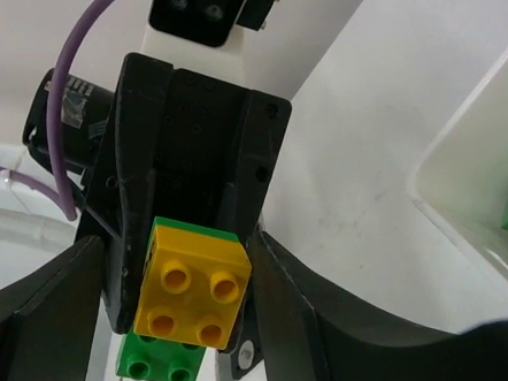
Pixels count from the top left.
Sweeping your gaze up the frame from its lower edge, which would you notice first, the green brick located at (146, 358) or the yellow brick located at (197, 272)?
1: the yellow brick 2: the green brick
2: the green brick
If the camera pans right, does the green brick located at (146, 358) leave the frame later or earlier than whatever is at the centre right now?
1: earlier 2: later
1: earlier
